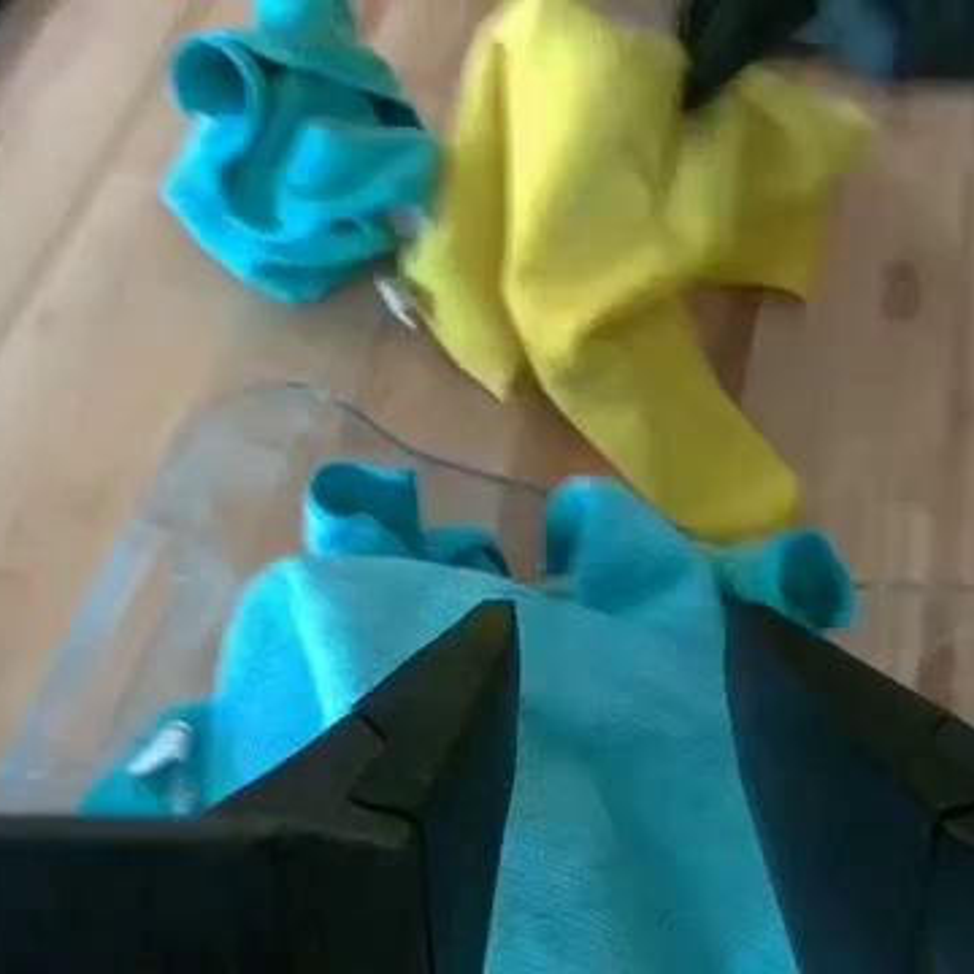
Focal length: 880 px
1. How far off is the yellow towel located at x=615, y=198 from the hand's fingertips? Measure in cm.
29.3 centimeters.
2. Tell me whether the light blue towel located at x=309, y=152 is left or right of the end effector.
The answer is left.
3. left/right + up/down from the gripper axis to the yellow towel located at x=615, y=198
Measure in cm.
To line the gripper up with the yellow towel located at x=615, y=198 in its own frame, it should move 1.5 centimeters to the right and 4.7 centimeters up.
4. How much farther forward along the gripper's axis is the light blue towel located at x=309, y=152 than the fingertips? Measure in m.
That'd be 0.256 meters.
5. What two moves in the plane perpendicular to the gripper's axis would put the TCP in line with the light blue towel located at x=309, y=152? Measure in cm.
Shift 10.3 centimeters to the left and 6.4 centimeters up.
